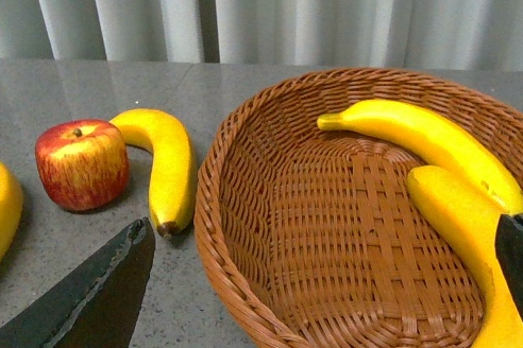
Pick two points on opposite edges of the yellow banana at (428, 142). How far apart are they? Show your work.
True span ≈ 15.9 cm
Endpoints: (348, 107), (517, 182)
Span in pixels = √((517 − 348)² + (182 − 107)²) = 185 px
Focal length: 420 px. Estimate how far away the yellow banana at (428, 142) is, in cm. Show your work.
Distance = focal length × true span ÷ span in pixels = 420 × 15.9 ÷ 185 = 36.1 cm
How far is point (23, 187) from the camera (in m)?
0.369
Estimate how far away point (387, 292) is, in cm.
26.6
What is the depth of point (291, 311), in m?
0.254
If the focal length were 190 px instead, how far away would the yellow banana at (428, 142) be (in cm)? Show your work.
Distance = focal length × true span ÷ span in pixels = 190 × 15.9 ÷ 185 = 16.3 cm
